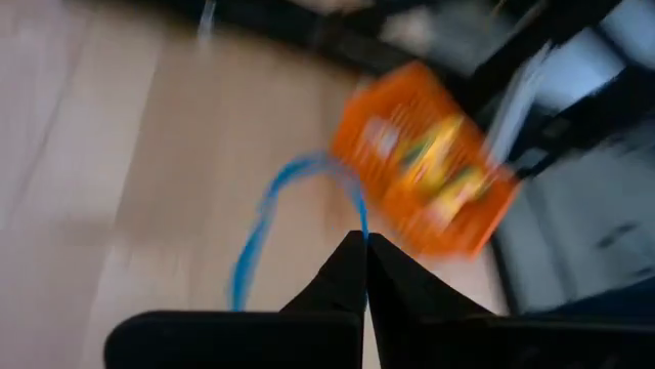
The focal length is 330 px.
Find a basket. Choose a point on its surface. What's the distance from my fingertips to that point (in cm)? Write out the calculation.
Where the fingertips would meet: pixel (360, 247), depth ≈ 11.0 cm
Basket: pixel (407, 101), depth ≈ 29.1 cm
Forward = object depth - fingertip depth = 29.1 - 11.0 = 18.1 cm
Right of the fingertips ≈ 5.8 cm
Down from the fingertips ≈ -9.6 cm
Total distance = √(forward² + right² + down²) = √(18.1² + 5.8² + (-9.6)²) = 21.3 cm
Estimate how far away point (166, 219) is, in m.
0.21
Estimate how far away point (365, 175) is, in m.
0.28
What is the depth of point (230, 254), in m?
0.21
